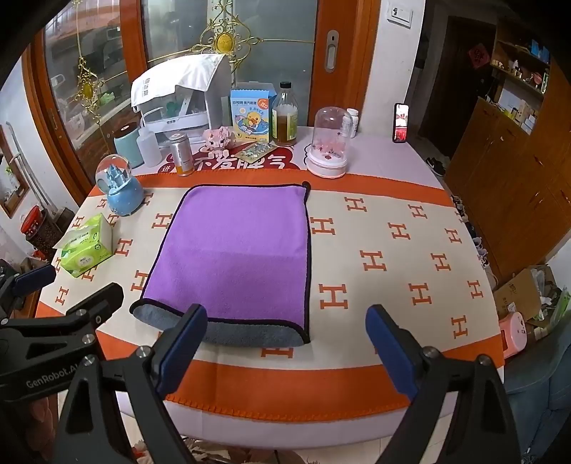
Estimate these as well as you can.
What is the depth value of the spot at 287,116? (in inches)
20.7 in
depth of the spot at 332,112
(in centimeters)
41.3 cm
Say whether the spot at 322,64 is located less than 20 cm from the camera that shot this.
no
